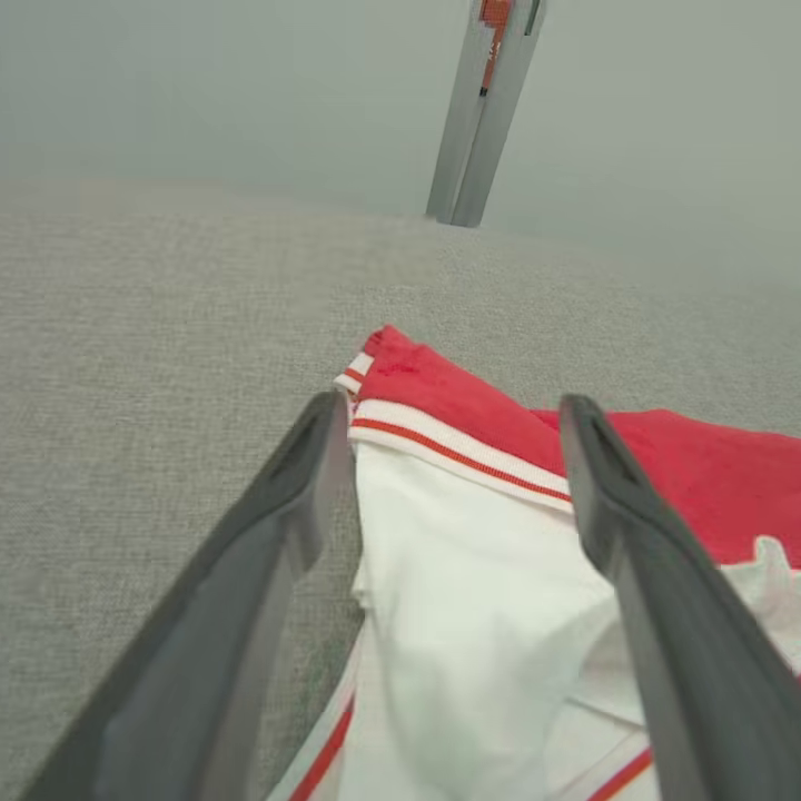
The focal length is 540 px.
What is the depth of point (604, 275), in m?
0.384
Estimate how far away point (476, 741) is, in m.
0.129
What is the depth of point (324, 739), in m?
0.133
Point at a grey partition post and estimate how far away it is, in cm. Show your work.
Pixel: (483, 98)
Endpoints: (451, 99), (513, 116)
Span in pixels = √((513 - 451)² + (116 - 99)²) = 64 px
True span ≈ 7.7 cm
Distance from the camera = focal length · true span / span in pixels = 540 · 7.7 / 64 = 65.0 cm
